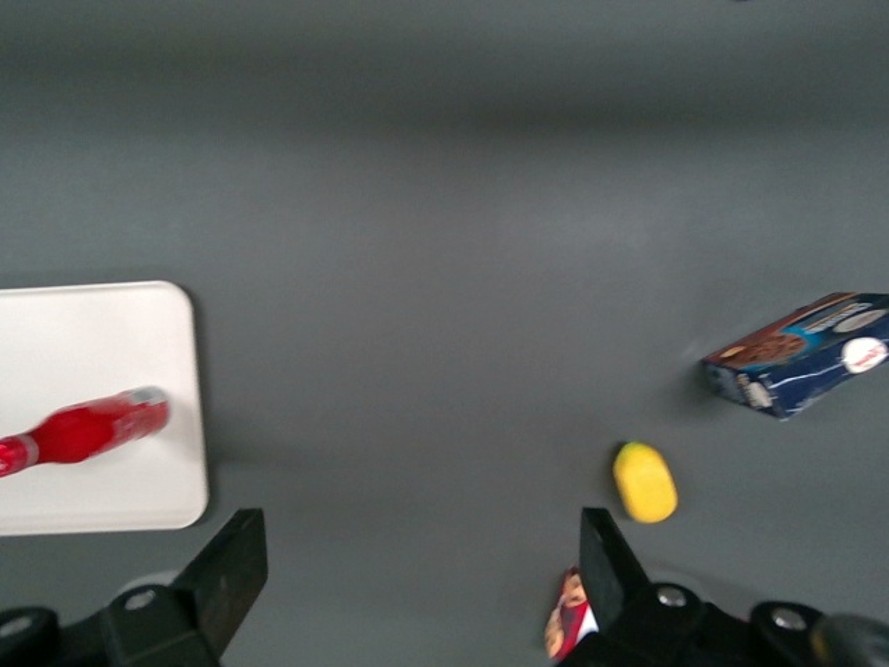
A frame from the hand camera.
Prompt: How about the lemon near column 646, row 482, does it exceed 4cm across? Return a boolean.
Response: true

Prompt: how long is the thing, the lemon near column 646, row 482
Give it in centimetres. No need to be exact.
Response: 8

Prompt: What's the length of the vector from the tray near column 99, row 349 to the lemon near column 646, row 482? Give it in centimetres. No need to be exact.
Response: 59

